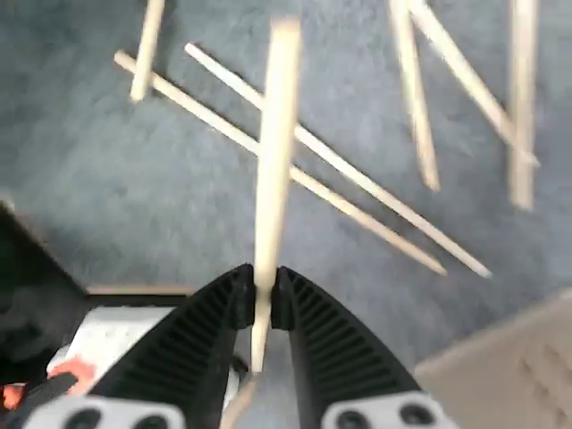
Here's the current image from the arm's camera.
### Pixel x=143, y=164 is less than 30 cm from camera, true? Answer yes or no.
yes

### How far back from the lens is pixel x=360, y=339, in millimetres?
98

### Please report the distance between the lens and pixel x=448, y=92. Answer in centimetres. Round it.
18

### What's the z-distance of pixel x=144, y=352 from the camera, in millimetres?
88

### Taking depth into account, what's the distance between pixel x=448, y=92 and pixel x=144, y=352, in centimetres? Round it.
16

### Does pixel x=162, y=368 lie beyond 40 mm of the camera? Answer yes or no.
yes

